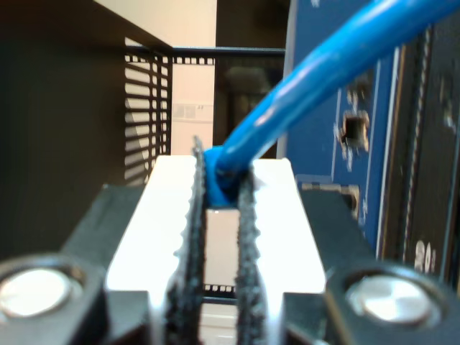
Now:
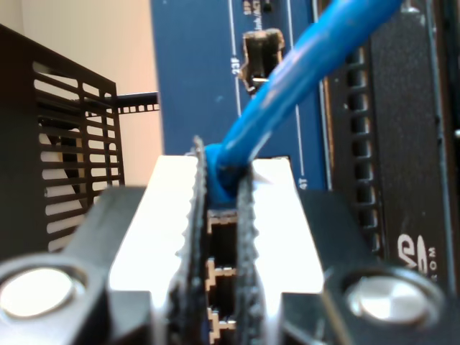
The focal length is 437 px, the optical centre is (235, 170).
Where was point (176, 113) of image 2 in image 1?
[297, 160]
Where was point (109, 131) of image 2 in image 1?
[164, 92]
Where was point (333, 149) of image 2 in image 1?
[392, 200]
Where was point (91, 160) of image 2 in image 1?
[151, 119]
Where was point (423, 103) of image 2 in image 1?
[449, 182]
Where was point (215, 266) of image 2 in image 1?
hidden
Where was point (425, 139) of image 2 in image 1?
[446, 202]
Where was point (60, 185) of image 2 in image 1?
[133, 143]
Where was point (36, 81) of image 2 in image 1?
[125, 54]
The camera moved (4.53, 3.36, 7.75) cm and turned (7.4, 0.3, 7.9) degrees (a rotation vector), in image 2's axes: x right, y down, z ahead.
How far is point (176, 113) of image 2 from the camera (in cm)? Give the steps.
Same point in image 1: (297, 160)
Lens distortion: small
Without the rotation = (297, 160) rotated by (-7.4, -0.3, -7.9) degrees = (297, 208)
Parallax in x = 297 - 176 = 121 px
Pixels from centre = 297 - 235 = 62 px
Depth = (focal length * move right - pixels from centre * move ahead) / parallax = (437 * 4.53 - 62 * 7.75) / 121 = (1979.61 - 480.5) / 121 = 1499.11 / 121 = 12.4 cm
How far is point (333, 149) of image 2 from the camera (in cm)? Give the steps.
Same point in image 1: (392, 200)
Lens distortion: small
Without the rotation = (392, 200) rotated by (-7.4, -0.3, -7.9) degrees = (398, 235)
Parallax in y = 235 - 149 = 86 px
Pixels from centre = 235 - 170 = 65 px
Depth = (focal length * move down - pixels from centre * move ahead) / parallax = (437 * 3.36 - 65 * 7.75) / 86 = (1468.32 - 503.75) / 86 = 964.57 / 86 = 11.2 cm
